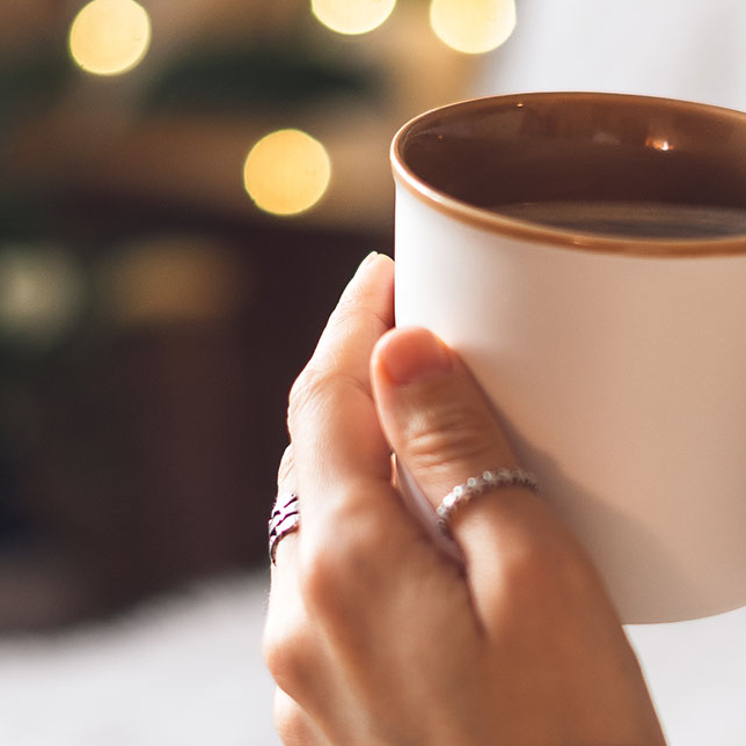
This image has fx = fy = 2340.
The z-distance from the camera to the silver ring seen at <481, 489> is 42 cm.
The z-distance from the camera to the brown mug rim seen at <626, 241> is 41 cm.
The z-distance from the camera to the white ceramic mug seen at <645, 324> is 41 cm.
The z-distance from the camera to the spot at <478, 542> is 42 cm.
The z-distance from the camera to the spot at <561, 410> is 43 cm.
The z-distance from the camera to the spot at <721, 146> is 47 cm.
